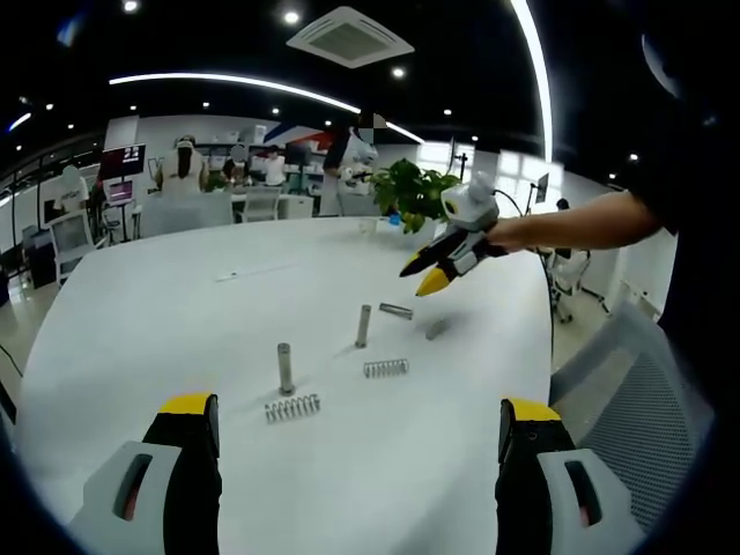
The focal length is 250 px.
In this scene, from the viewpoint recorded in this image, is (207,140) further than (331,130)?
No

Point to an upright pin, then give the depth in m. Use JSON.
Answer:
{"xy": [286, 368], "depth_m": 0.206}

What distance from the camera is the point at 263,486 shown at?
0.407ft

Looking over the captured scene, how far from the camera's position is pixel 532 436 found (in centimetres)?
6.2

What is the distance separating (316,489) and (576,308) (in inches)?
166.91

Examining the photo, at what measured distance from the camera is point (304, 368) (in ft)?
0.851

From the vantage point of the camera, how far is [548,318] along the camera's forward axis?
1.507ft

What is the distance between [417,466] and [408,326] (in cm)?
23.2

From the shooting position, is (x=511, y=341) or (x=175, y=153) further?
(x=175, y=153)

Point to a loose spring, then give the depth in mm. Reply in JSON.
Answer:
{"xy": [291, 407], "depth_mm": 198}

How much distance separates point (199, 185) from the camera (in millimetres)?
1804

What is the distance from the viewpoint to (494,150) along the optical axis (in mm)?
4142

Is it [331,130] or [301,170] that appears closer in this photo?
[301,170]

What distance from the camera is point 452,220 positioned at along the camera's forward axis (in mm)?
369

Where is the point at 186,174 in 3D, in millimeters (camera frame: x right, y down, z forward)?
(-1623, -1032, 1606)

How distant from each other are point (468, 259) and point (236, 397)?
0.329 m

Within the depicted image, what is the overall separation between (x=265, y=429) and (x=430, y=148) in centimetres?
603.7

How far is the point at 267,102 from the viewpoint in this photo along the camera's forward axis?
3.797 m

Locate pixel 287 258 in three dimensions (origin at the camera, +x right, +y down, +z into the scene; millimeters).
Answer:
(-202, -76, 609)
